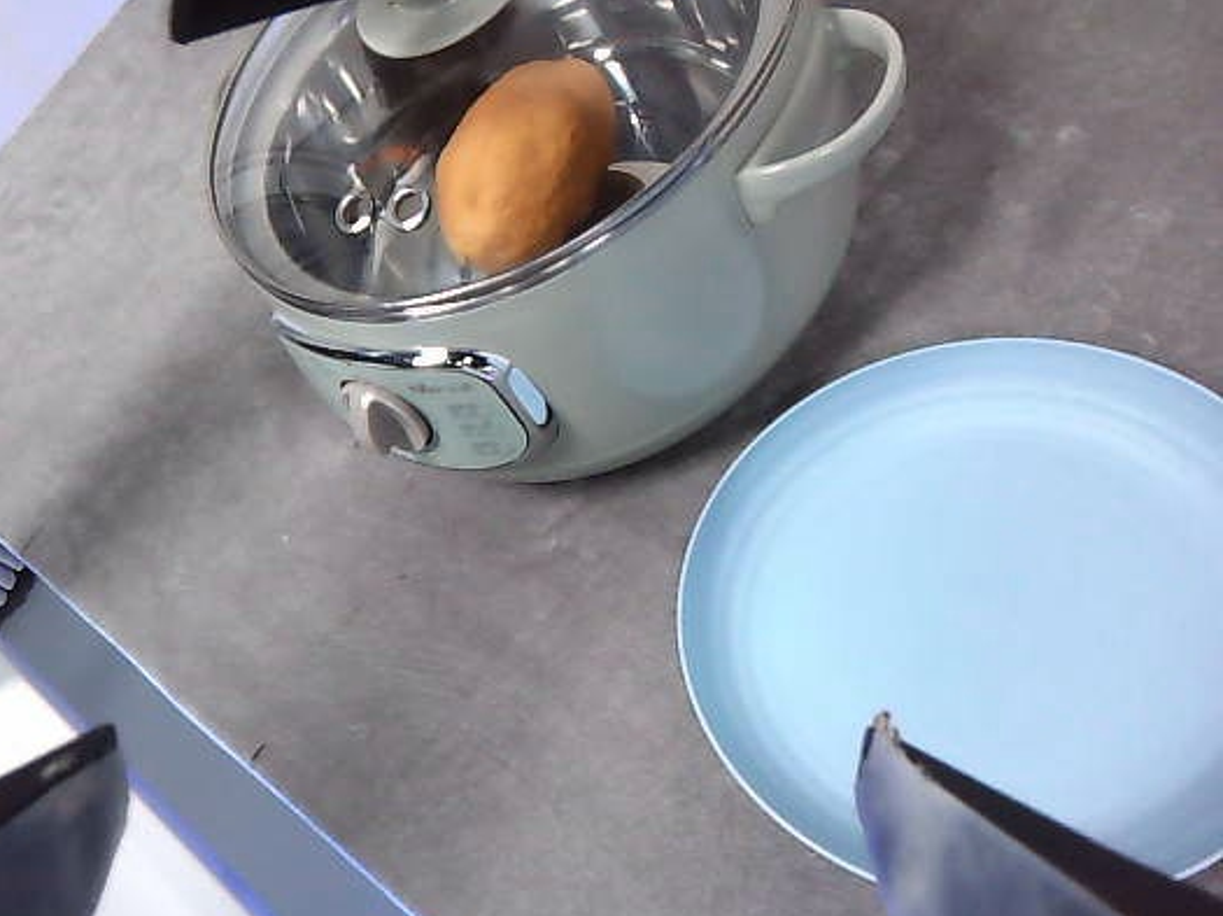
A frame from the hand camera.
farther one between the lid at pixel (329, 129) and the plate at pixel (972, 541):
lid
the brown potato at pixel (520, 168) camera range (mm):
413
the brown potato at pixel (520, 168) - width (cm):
6.3
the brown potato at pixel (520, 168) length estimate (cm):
9.0
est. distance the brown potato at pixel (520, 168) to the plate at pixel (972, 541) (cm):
22.0
